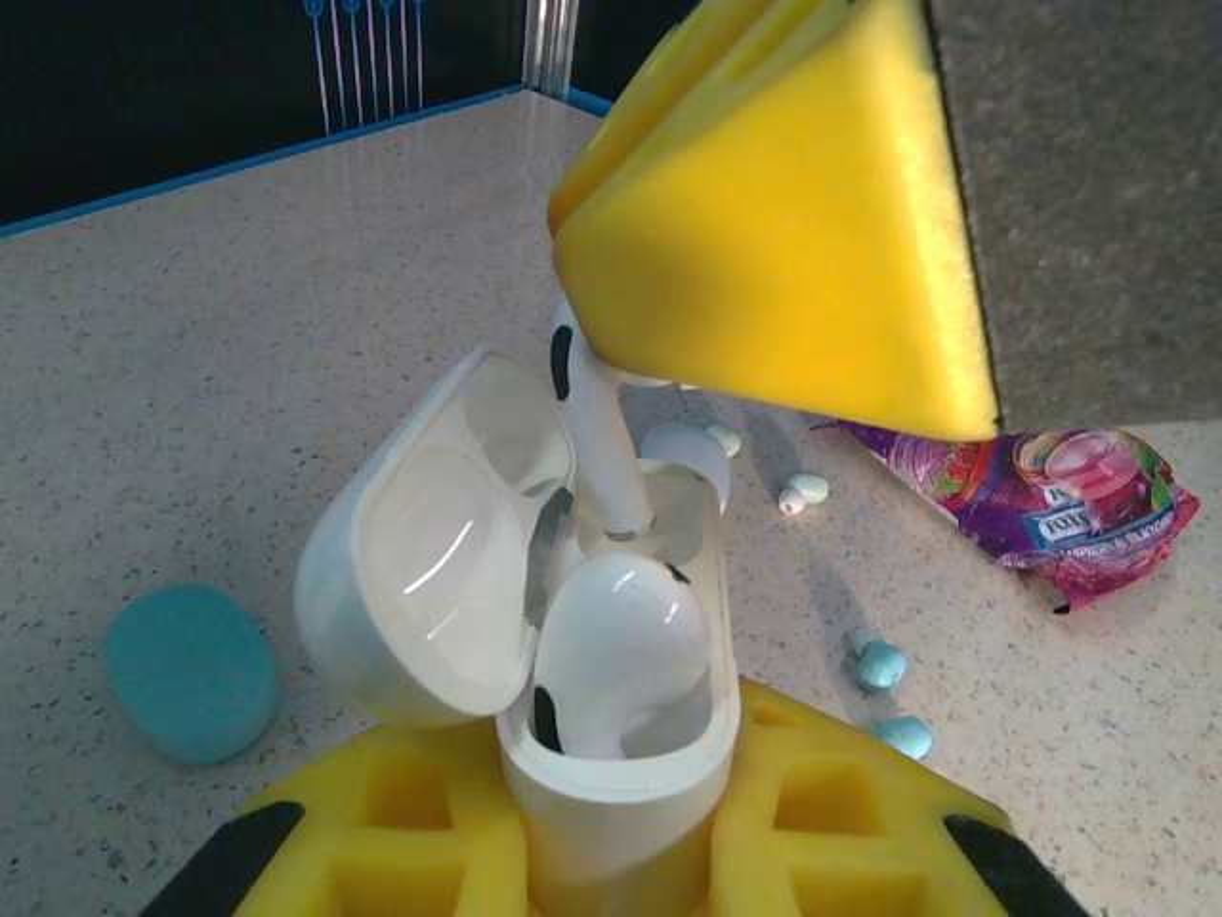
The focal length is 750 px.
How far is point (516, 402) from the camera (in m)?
0.094
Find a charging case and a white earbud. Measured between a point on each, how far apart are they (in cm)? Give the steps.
Charging case: at (434, 558), depth: about 6.2 cm
White earbud: at (625, 640), depth: about 6.1 cm
Difference in the image plane: about 1.7 cm
Depth difference = 6.2 - 6.1 = 0.1 cm
Straight-line distance = sqrt(difference in the image plane^2 + depth difference^2) = sqrt(1.7^2 + 0.1^2) = 1.7 cm
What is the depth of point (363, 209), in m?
0.509
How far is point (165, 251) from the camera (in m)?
0.435
